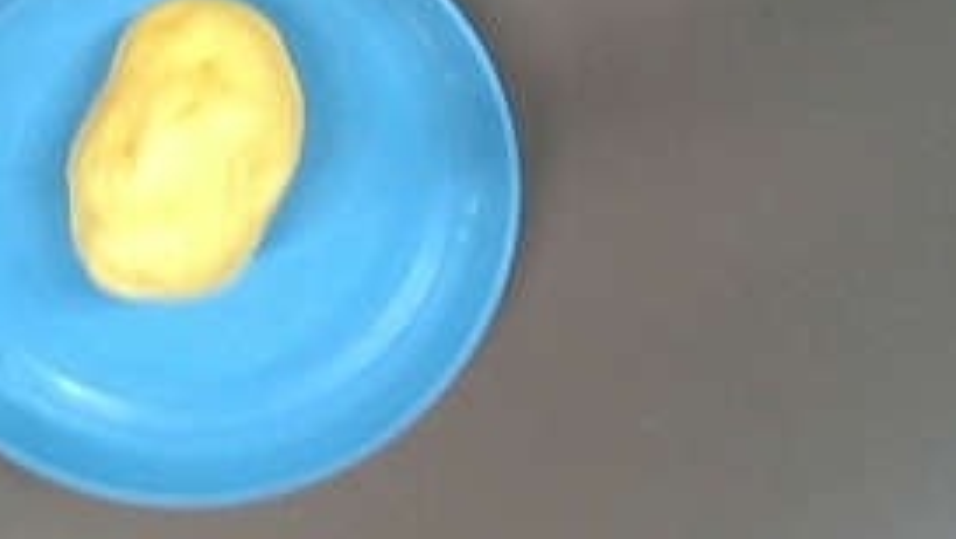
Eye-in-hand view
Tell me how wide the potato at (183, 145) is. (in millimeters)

61

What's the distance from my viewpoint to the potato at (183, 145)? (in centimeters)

38.2

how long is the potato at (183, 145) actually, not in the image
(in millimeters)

92

